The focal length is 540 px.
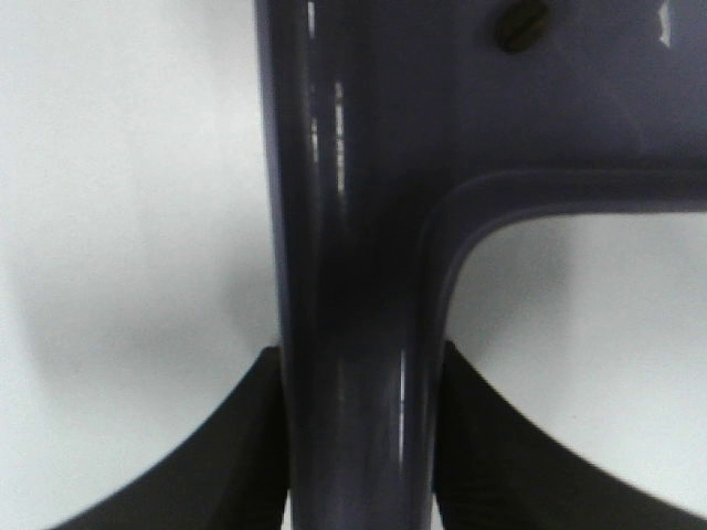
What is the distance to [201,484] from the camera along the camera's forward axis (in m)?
0.070

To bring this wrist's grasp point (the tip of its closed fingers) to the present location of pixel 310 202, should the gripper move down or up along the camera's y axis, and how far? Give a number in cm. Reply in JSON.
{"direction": "up", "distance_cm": 4.0}

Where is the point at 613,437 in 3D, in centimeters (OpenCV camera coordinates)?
(5.9, 4.4, 12.4)

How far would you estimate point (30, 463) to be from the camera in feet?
0.436

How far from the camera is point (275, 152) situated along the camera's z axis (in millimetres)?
111

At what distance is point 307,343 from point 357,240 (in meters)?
0.026

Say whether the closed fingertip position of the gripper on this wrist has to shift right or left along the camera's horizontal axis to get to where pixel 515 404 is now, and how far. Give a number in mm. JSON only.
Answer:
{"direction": "right", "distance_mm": 36}

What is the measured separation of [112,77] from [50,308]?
52 mm

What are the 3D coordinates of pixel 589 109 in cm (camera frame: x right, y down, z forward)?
(4.7, -2.6, 10.8)

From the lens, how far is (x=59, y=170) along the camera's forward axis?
106 millimetres

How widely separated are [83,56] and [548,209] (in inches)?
3.71

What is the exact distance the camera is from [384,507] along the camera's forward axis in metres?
0.133

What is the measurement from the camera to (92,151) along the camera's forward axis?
4.12 inches

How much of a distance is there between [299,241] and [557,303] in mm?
55

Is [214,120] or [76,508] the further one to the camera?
[76,508]

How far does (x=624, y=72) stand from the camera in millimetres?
105

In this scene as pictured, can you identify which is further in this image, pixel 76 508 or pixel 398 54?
pixel 76 508

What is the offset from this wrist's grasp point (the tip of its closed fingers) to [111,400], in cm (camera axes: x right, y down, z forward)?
(-5.5, 0.4, 0.4)

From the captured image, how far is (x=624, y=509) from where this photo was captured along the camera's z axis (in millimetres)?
61

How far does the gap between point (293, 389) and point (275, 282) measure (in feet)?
0.089

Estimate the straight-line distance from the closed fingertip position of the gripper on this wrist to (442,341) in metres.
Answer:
0.023

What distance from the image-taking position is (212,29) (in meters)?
0.096

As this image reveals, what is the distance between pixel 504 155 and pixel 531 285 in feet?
0.089

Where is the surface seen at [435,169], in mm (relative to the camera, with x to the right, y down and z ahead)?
(17, -15, 112)

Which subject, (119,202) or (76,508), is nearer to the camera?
(119,202)
